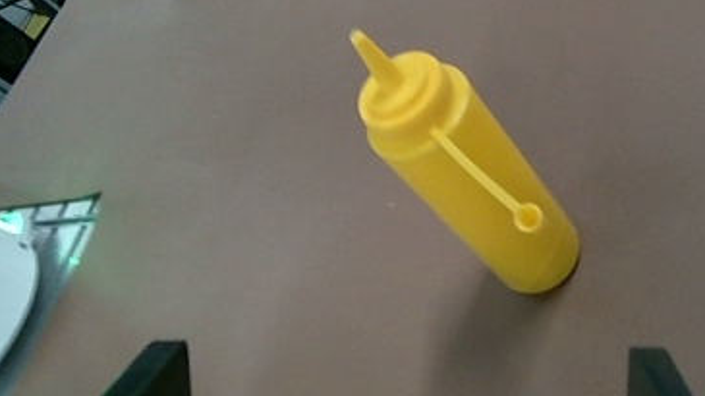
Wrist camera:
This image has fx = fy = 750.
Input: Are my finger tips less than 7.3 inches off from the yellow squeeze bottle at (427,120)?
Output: Yes.
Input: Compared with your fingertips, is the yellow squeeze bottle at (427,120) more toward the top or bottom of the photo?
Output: Top.
